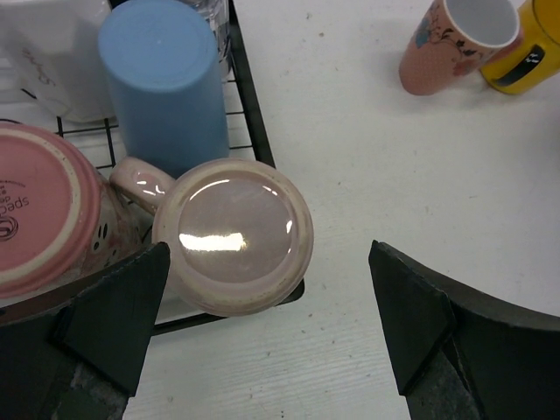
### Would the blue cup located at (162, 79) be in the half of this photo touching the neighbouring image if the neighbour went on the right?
no

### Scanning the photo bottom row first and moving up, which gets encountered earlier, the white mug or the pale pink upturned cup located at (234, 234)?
the pale pink upturned cup

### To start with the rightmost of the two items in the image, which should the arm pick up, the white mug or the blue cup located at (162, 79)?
the blue cup

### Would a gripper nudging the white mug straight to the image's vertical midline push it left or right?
right

